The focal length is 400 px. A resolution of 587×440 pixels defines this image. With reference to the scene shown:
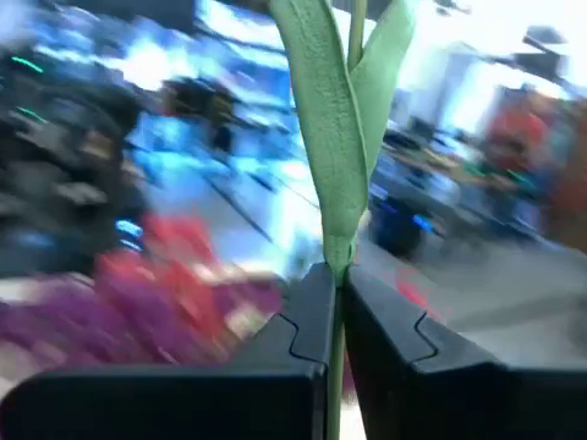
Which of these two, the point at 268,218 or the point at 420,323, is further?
the point at 268,218

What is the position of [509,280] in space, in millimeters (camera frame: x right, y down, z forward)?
(1902, 533, 3422)

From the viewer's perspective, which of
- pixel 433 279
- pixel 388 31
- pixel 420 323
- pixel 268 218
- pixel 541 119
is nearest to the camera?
pixel 420 323

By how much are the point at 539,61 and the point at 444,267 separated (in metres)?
2.511

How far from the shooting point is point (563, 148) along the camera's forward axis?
163.85 inches

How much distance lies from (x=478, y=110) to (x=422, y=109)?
582 millimetres

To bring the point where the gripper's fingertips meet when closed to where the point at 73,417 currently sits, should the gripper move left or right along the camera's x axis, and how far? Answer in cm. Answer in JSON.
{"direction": "left", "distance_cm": 3.4}

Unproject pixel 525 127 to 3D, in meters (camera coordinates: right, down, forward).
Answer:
(2.463, -0.981, 4.101)

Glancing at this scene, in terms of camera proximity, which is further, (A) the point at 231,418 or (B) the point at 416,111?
(B) the point at 416,111

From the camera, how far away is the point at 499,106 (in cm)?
412.6

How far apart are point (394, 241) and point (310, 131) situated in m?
3.581

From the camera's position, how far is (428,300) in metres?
2.828

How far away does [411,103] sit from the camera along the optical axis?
169.90 inches

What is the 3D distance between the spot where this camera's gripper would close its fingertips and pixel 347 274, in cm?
1.3

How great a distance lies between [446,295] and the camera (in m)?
2.961

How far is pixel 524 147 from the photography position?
414.3 cm

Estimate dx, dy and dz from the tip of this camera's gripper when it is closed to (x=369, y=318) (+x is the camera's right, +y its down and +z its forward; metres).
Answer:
(0.000, 0.001, -0.033)

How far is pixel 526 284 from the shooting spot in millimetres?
3395

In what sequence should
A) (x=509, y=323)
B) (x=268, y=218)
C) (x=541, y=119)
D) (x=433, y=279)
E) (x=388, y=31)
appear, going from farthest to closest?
(x=541, y=119) → (x=268, y=218) → (x=433, y=279) → (x=509, y=323) → (x=388, y=31)

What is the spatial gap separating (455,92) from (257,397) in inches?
184.67

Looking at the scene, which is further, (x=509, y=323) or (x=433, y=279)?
(x=433, y=279)

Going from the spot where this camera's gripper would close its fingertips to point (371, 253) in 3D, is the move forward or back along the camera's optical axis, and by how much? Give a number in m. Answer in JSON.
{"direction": "forward", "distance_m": 3.358}

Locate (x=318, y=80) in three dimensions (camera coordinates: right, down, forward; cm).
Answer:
(0.7, -3.7, 10.6)

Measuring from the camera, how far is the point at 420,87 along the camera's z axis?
4.264 metres

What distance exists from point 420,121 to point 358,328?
4.570 metres

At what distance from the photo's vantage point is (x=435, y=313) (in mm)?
2675

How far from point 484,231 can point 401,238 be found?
956mm
